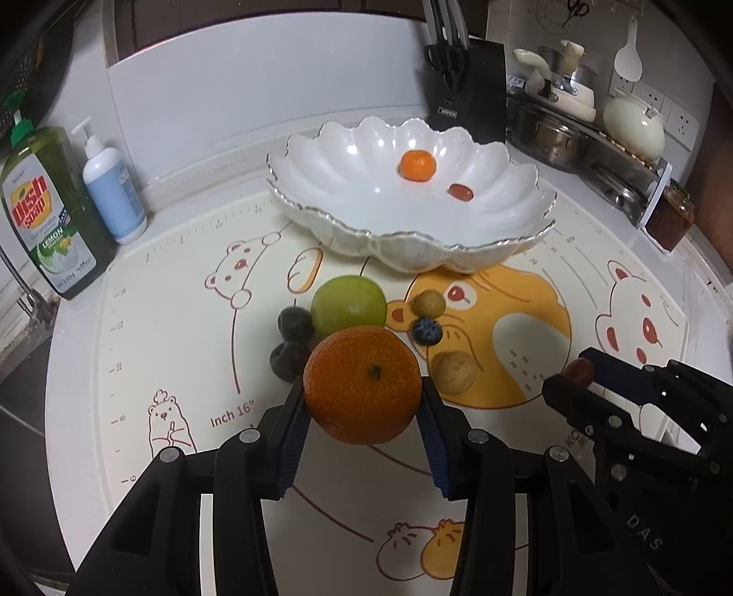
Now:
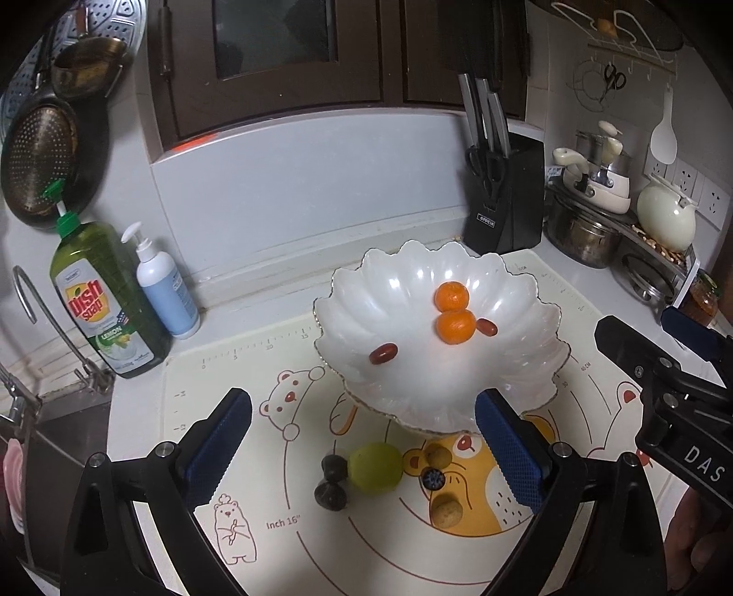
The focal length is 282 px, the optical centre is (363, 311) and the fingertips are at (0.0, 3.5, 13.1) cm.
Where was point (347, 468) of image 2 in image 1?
[311, 319]
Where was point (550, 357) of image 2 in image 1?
[536, 203]
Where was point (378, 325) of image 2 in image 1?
[338, 188]
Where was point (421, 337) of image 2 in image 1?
[388, 195]
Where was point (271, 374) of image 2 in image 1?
[219, 249]
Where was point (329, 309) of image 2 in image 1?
[285, 167]
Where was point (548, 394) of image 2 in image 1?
[541, 227]
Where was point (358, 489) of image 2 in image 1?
[329, 337]
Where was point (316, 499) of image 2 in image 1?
[273, 367]
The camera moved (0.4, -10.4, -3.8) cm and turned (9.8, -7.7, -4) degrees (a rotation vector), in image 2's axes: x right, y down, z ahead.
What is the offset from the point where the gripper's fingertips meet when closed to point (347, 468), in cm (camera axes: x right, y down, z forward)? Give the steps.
Same point in image 1: (311, 319)
Lens distortion: too large to triangulate
Estimated depth ≈ 22.2 cm
Right of the camera ≈ -1.4 cm
Down from the camera ≈ 13.9 cm
Offset = (right, down, depth) - fingertips = (-1.4, 13.9, 22.2) - (0.0, 3.5, 13.1) = (-1.4, 10.4, 9.1) cm
Between the fingers? no
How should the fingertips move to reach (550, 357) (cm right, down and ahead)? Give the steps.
Same point in image 1: (536, 203)
Lens distortion: too large to triangulate
Estimated depth ≈ 25.4 cm
Right of the camera ≈ 20.3 cm
Down from the camera ≈ 5.0 cm
Offset = (right, down, depth) - fingertips = (20.3, 5.0, 25.4) - (0.0, 3.5, 13.1) = (20.3, 1.5, 12.3) cm
Between the fingers? no
